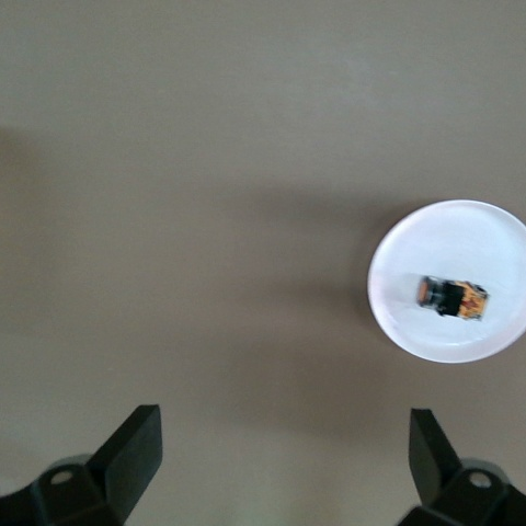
| the white plate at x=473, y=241 camera distance | 45.7 cm |
| left-right and up-down from the gripper's centerline to the white plate | right 18.3 cm, up 5.0 cm |
